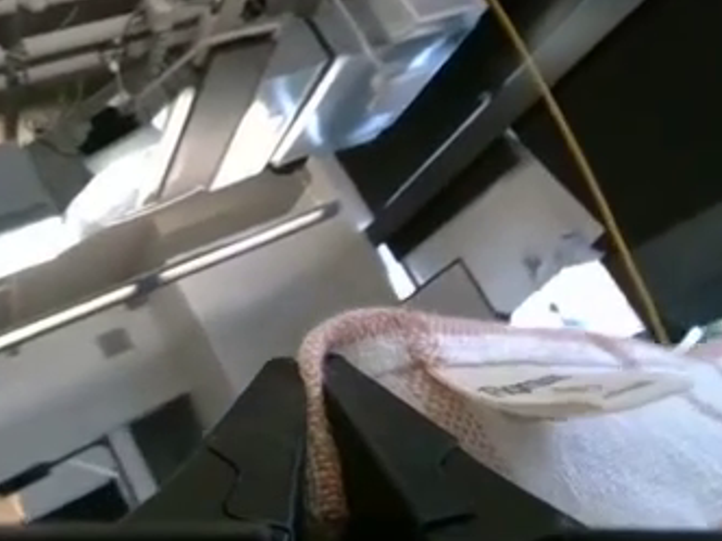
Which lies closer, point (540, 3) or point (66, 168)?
point (66, 168)

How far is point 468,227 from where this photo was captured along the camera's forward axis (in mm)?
4025

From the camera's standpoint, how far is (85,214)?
280.0 cm

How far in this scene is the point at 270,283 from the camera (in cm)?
450.9

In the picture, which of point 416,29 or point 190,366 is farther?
point 190,366

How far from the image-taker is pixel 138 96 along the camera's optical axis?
2693mm

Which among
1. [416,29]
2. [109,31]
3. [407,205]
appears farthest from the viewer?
[407,205]

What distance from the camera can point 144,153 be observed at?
109.33 inches

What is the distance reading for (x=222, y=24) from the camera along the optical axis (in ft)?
8.58

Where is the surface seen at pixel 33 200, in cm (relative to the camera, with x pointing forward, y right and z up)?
(255.1, -125.8, 27.0)

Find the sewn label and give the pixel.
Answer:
(559, 392)

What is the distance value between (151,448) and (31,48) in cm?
280.1

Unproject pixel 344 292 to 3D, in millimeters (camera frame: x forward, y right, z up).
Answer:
(4677, -121, -143)

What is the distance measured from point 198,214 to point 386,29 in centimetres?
163.9

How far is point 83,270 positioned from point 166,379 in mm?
926

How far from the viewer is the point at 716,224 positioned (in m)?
3.20

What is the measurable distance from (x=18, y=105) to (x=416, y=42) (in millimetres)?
1794

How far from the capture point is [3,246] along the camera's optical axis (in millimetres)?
2641
